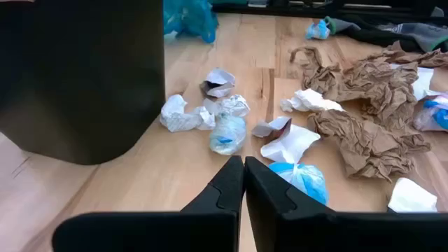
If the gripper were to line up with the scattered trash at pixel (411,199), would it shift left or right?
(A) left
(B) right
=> B
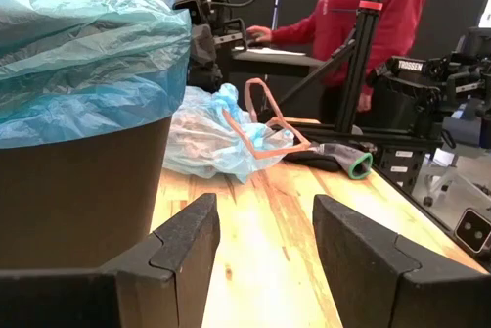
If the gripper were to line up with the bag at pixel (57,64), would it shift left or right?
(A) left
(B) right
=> A
